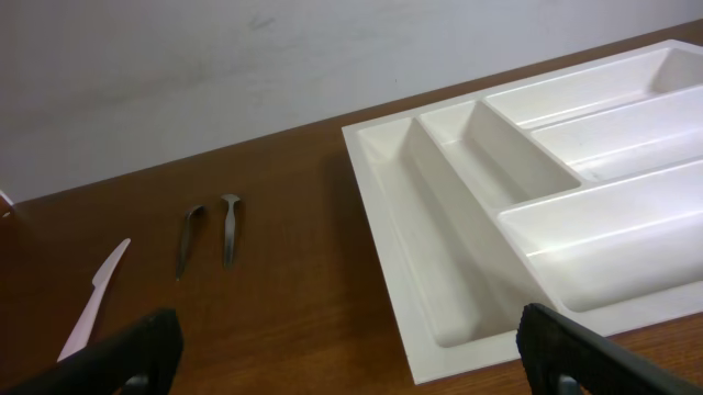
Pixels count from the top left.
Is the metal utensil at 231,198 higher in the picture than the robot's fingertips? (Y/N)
Y.
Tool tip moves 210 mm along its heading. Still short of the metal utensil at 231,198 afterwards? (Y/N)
Y.
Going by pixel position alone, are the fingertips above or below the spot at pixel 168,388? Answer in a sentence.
The fingertips appear above the spot at pixel 168,388 in the picture.
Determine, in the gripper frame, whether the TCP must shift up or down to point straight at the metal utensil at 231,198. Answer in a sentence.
To aim directly at the metal utensil at 231,198, the end effector must shift, in its own frame, down.
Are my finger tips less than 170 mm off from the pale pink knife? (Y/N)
N.
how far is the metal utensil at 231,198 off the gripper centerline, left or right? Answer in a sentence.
To be in line with the metal utensil at 231,198, the fingertips should slide 162 mm to the left.
